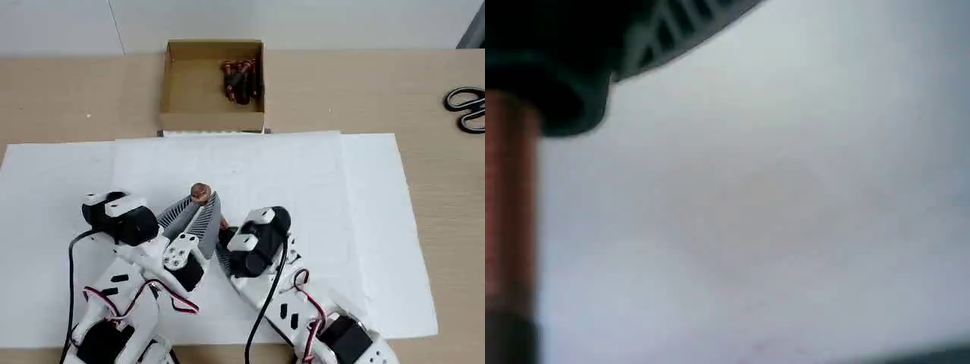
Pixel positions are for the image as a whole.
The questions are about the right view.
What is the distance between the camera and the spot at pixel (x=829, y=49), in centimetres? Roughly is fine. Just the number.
12
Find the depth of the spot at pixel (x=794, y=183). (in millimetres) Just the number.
152
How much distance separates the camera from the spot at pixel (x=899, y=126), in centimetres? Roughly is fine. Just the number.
14
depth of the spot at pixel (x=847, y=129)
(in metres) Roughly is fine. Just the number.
0.14
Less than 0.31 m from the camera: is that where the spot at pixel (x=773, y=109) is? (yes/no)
Yes
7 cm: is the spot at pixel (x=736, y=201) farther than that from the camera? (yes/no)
Yes
